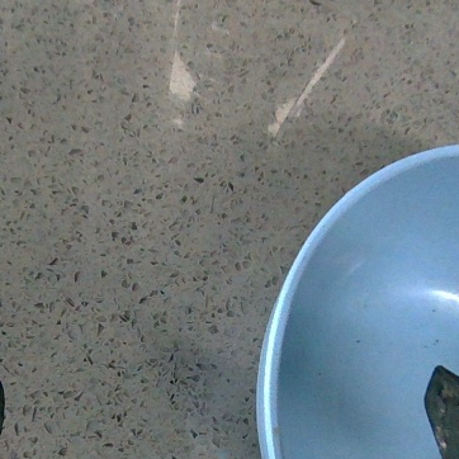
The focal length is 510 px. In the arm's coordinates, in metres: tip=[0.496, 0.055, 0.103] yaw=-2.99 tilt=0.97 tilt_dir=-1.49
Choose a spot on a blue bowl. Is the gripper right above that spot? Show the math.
Blue bowl: pixel (436, 265)
Going straight down, the gripper lands at: (169, 429)
Offset right in the picture: about 0.091 m
Offset up in the picture: about 0.056 m
Picture right, in the arm's axes = (cos(yaw), sin(yaw)) = (cos(-2.99), sin(-2.99)) = (-0.989, -0.151)
Picture up, in the arm's axes = (-sin(yaw), cos(yaw)) = (0.151, -0.989)
Move = offset right * picture right + offset up * picture up = 0.091 * (-0.989, -0.151) + 0.056 * (0.151, -0.989) = (-0.082, -0.069) m
Goal = tip + move = (0.496, 0.055) + (-0.082, -0.069) = (0.414, -0.014) m
Distance to move = sqrt((-0.082)^2 + (-0.069)^2) = 0.107 m
Lined up (within 0.02 m)? 0.107 >= 0.02, so no
